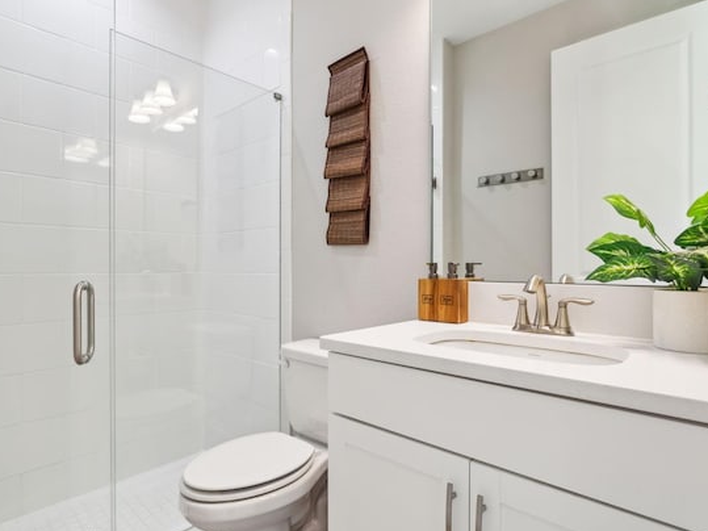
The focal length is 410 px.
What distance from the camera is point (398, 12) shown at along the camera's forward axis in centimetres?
142

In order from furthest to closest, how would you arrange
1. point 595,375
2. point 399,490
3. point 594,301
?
point 594,301 > point 399,490 > point 595,375

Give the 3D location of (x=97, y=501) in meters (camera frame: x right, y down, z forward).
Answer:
(-1.07, 0.99, 1.68)

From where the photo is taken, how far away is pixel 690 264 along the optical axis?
32.6 inches

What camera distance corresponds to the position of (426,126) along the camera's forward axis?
1359 millimetres

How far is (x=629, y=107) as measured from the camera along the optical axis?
101 cm

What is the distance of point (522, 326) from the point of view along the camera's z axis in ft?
3.60

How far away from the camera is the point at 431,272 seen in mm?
1272

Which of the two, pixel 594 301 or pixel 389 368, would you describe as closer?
pixel 389 368

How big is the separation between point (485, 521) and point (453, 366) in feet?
0.87

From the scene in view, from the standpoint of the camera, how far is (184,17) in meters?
2.13

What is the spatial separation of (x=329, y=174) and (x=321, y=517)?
3.91ft

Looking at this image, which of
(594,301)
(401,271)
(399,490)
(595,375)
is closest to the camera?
(595,375)

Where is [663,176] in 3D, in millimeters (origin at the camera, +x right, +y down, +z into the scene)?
(708, -203, 975)

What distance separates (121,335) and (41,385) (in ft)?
1.51

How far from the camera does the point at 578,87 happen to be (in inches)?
43.1

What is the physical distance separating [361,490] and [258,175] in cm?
140

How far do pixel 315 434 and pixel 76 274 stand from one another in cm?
124

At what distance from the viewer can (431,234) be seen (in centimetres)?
134

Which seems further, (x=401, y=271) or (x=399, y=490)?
(x=401, y=271)

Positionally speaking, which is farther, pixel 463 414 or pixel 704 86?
pixel 704 86

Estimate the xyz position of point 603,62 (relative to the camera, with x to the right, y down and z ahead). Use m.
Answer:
(0.62, -0.50, 1.06)

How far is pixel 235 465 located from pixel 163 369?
74 cm
